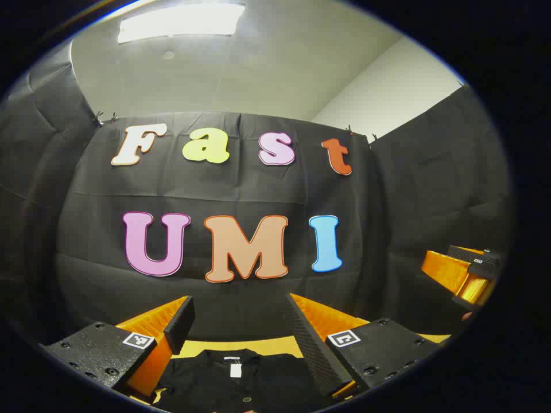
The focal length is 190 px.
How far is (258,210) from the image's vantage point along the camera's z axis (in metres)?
0.72

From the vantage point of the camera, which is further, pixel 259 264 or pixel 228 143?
pixel 228 143

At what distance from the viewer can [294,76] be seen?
1.45m

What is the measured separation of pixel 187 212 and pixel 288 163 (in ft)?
1.70

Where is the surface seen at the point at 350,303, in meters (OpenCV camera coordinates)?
(0.375, 0.491, 0.677)

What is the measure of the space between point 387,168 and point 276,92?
1.60 m

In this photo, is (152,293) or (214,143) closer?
(152,293)

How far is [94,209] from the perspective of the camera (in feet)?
1.66

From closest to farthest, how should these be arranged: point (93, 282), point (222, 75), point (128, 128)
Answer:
point (93, 282) → point (128, 128) → point (222, 75)

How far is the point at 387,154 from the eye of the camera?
823 millimetres

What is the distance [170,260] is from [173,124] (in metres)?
0.80

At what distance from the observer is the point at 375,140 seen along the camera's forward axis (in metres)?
0.88

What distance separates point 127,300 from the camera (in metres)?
0.43

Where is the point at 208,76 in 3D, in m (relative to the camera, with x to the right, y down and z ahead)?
(-0.605, -1.578, 1.338)

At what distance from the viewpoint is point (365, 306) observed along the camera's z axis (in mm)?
675

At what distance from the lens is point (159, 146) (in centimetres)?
71.0

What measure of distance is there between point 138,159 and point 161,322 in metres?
0.88

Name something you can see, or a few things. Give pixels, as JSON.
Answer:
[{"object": "lit panel", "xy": [182, 20]}, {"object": "small white neck tag", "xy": [235, 370]}]
